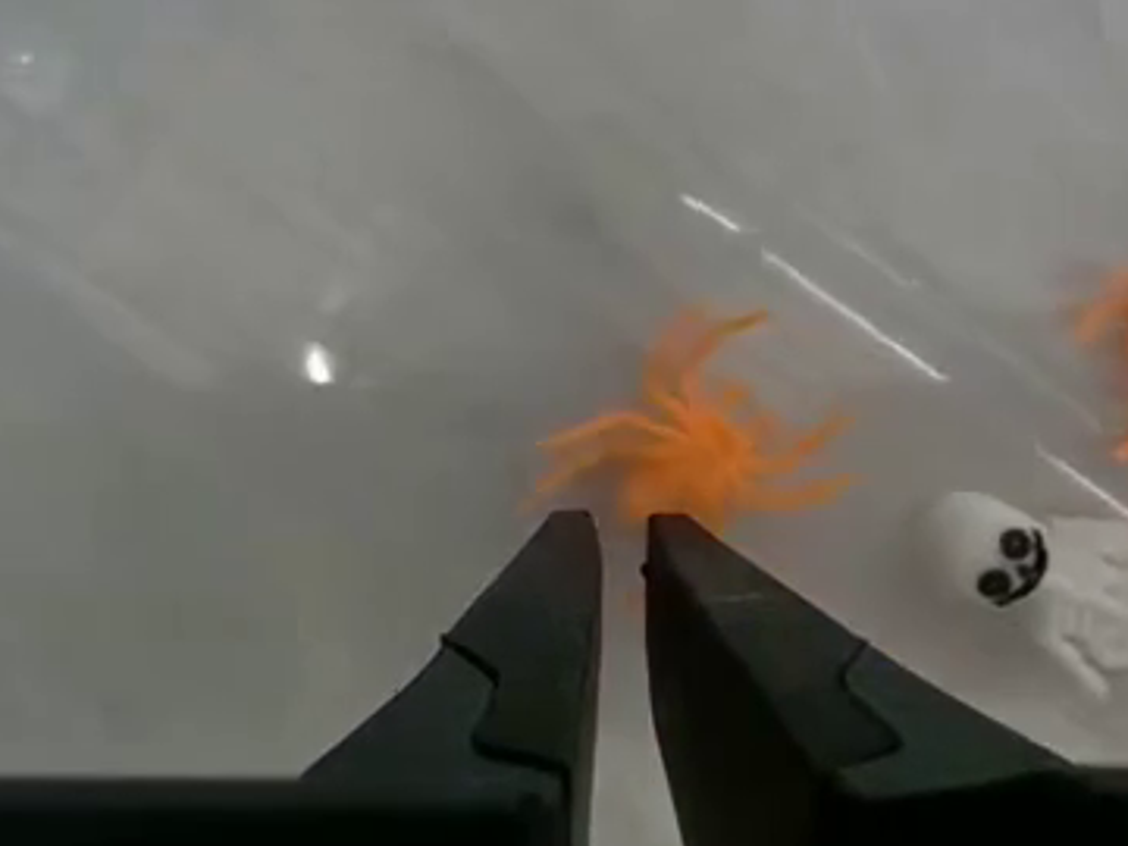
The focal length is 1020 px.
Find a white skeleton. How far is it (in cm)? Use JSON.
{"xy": [1066, 571], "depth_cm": 10.8}
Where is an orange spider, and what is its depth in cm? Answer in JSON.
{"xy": [697, 455], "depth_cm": 11.5}
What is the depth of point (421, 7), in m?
0.111
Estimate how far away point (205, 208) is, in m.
0.112
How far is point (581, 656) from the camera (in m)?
0.074
